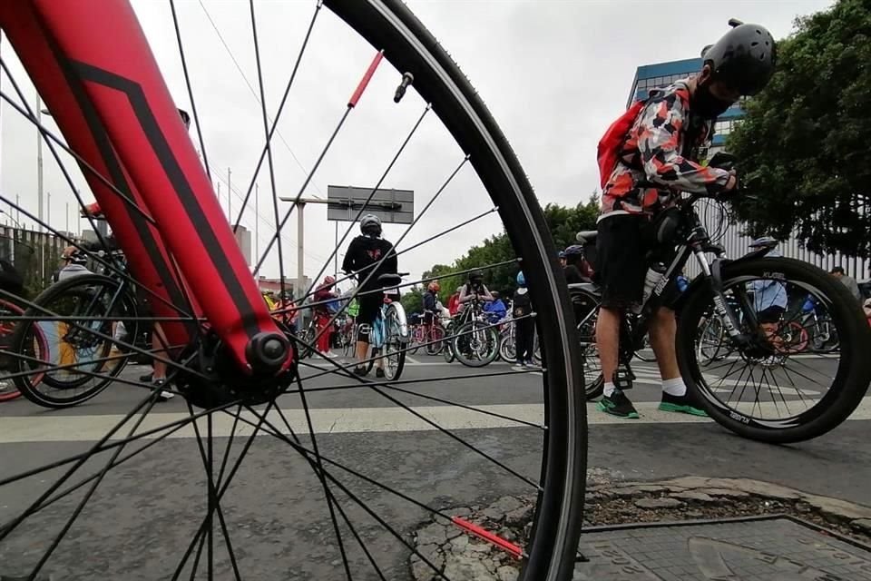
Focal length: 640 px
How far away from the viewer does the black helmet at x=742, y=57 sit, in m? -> Measured from the camera, the black helmet at x=742, y=57 is 2.247 metres away.
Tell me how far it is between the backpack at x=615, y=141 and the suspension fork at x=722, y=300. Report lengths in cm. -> The Euclidean distance from the backpack at x=615, y=141 to the suspension fork at x=722, y=300 measures 73.2 centimetres.
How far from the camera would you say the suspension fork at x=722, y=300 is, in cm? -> The z-distance from the camera to the suspension fork at x=722, y=300 is 232.9 centimetres.
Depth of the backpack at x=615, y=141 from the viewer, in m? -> From the viewpoint of this photo, the backpack at x=615, y=141 is 2.523 metres away.
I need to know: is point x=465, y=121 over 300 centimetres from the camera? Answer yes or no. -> no
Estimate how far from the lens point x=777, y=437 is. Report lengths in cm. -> Measured from the camera, point x=777, y=437 is 216.3 centimetres away.
